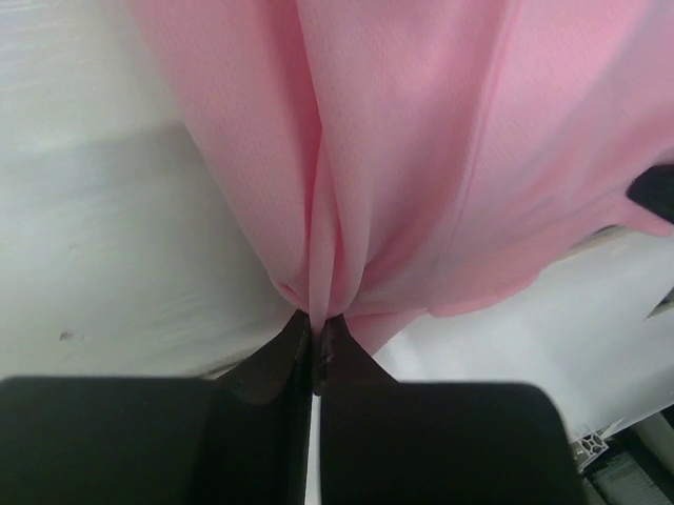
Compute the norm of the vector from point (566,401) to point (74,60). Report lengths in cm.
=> It's about 46.4 cm.
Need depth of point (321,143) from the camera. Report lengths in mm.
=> Point (321,143) sits about 103 mm away.
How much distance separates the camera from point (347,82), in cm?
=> It's about 9.3 cm away.
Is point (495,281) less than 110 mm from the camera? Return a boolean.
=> false
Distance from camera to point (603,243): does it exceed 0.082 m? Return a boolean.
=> true
